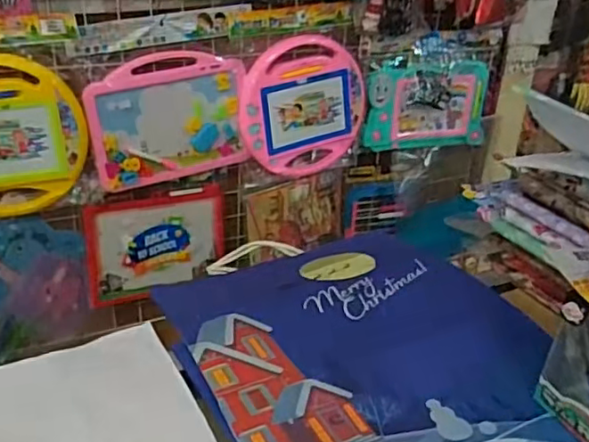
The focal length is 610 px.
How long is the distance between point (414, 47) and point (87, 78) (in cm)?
64.6

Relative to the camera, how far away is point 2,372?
418mm

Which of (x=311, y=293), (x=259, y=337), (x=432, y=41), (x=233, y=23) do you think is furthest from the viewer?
(x=432, y=41)

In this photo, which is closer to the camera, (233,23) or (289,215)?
(233,23)

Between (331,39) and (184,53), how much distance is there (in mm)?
288

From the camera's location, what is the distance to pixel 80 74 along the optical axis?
3.360ft

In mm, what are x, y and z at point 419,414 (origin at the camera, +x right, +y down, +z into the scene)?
(81, 125, 401)

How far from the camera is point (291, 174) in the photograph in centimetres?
128.7

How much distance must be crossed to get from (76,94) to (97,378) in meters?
0.73

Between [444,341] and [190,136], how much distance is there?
2.624ft

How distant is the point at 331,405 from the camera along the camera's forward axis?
402 millimetres

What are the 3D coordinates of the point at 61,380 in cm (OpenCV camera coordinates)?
(-16.0, 11.0, 41.7)

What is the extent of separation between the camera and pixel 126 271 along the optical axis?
123.6 cm

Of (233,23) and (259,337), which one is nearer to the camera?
(259,337)

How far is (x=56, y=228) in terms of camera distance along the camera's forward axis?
1147 mm

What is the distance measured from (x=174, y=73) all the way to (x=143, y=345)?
74.2 centimetres

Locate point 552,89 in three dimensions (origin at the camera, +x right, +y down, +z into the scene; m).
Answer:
(0.756, -0.387, 1.838)

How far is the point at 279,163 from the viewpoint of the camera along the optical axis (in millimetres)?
1251

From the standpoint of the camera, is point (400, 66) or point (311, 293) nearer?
point (311, 293)

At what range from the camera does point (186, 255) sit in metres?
1.28

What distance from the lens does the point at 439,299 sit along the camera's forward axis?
1.680 ft

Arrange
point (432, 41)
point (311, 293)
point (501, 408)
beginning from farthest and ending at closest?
1. point (432, 41)
2. point (311, 293)
3. point (501, 408)

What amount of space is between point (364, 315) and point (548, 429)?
153 mm
